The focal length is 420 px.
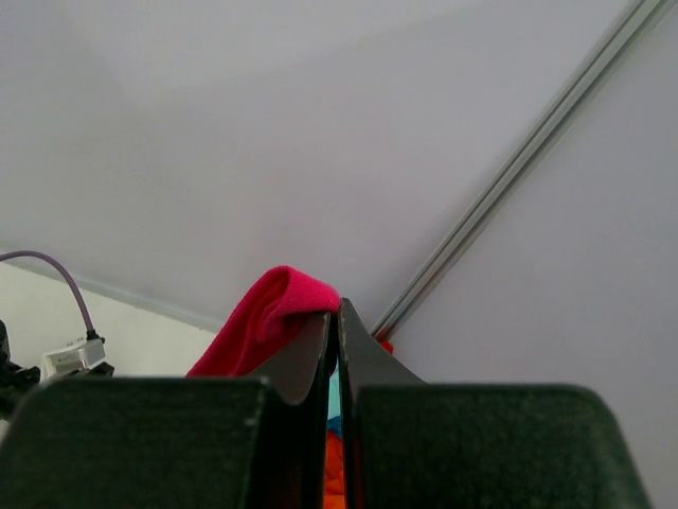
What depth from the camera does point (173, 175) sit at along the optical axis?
0.682m

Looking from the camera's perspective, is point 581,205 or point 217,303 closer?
point 581,205

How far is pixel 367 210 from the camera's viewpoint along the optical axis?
72.0 centimetres

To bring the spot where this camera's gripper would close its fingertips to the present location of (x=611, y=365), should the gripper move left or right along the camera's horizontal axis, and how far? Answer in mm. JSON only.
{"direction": "right", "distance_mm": 285}

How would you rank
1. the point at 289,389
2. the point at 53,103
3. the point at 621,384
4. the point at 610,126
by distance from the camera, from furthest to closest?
1. the point at 53,103
2. the point at 610,126
3. the point at 621,384
4. the point at 289,389

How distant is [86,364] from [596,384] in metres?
0.578

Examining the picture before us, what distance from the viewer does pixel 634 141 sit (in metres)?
0.491

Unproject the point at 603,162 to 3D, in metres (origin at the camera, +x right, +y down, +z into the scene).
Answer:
(0.333, -0.116, 0.520)

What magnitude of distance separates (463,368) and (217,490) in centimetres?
64.8

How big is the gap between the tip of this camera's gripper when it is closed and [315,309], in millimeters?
23

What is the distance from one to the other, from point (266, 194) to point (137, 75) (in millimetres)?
254

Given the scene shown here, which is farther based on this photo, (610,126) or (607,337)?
(610,126)

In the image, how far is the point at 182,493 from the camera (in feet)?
0.093

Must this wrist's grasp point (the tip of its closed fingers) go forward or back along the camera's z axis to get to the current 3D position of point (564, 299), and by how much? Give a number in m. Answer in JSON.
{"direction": "forward", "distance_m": 0.356}

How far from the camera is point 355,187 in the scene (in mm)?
693

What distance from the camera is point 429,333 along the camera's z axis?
2.448 feet

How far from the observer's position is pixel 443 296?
29.42 inches

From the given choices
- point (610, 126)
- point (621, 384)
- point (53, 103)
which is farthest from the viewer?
point (53, 103)

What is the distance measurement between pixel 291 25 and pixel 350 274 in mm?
436

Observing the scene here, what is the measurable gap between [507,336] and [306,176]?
390 mm

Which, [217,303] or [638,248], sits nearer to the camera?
[638,248]

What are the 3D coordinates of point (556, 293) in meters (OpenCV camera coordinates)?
(0.272, 0.049, 0.519)

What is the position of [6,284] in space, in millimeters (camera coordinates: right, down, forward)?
(-596, 55, 733)

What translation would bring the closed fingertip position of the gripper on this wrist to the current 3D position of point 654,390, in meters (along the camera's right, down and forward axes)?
(0.298, 0.110, 0.237)

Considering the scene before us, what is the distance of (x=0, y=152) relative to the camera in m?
0.661

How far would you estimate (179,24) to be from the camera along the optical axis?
54.9 centimetres

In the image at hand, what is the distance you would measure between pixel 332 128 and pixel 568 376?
45.9 cm
